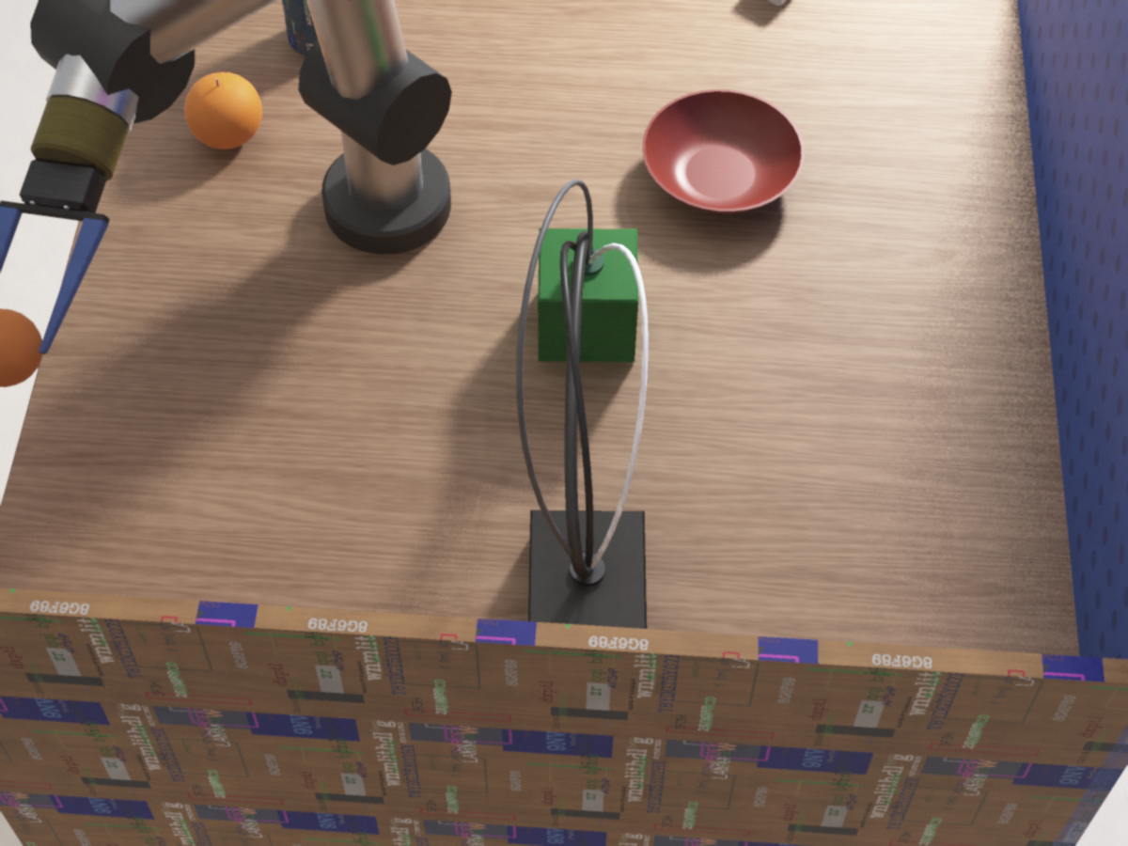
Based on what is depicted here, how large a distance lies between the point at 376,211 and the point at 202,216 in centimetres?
18.4

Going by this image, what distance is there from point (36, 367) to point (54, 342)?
0.798 feet

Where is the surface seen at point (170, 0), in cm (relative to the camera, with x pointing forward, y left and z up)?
(156.2, 33.0, 35.4)

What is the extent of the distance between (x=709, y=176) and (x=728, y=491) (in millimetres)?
374

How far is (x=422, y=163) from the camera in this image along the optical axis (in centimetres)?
186.5

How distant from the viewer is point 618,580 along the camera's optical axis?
1589mm

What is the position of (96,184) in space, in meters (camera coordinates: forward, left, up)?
(1.583, 0.397, 0.203)

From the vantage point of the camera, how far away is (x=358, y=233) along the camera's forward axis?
5.971ft

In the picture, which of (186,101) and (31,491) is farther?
(186,101)

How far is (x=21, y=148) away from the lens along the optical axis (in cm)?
313.0

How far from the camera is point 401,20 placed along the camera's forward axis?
2.025 metres

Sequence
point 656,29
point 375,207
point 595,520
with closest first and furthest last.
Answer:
point 595,520 < point 375,207 < point 656,29

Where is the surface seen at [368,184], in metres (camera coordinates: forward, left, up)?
(1.796, 0.189, 0.230)

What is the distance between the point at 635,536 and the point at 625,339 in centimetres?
21.8

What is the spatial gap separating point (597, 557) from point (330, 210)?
1.590ft

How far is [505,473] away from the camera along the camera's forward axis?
5.592 feet

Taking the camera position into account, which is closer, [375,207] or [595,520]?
[595,520]

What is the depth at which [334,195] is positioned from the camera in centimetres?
184.1

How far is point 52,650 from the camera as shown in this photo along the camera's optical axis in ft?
4.815

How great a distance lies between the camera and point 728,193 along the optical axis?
1.886m

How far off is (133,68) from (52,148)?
0.320 ft

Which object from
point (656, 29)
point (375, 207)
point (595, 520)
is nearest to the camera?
point (595, 520)
